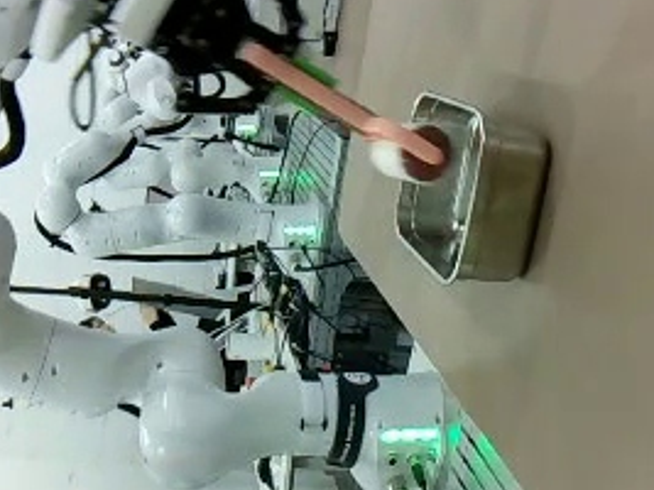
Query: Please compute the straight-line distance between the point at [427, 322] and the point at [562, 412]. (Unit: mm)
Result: 292mm
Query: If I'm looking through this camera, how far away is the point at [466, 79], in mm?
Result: 802mm
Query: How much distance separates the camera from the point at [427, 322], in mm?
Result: 835mm
